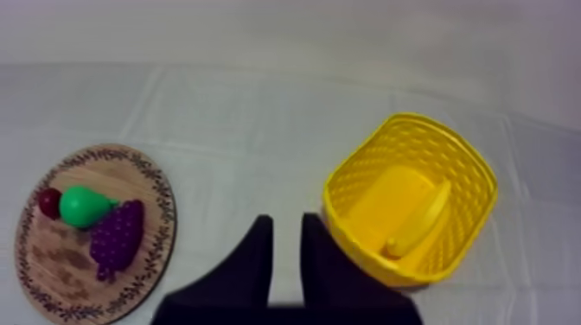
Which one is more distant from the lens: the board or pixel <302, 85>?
pixel <302, 85>
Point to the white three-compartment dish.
There isn't a white three-compartment dish in this view.
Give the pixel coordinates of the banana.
<418, 226>
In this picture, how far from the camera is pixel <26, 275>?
14.5 in
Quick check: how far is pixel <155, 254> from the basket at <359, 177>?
11.4 in
